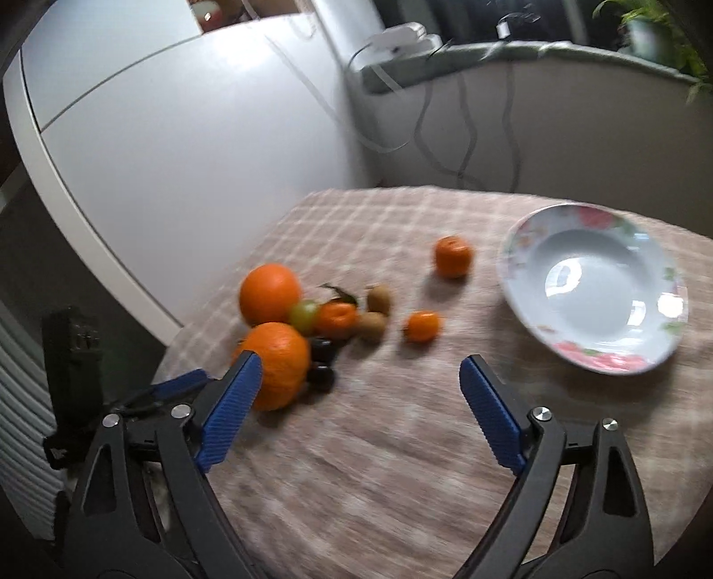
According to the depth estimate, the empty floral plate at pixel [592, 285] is 17 cm from the camera.
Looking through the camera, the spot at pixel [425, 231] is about 31 cm away.
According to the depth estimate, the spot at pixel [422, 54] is 42 cm from the camera.
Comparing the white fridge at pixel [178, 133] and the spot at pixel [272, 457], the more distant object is the white fridge at pixel [178, 133].
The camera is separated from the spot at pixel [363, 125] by 63 cm.
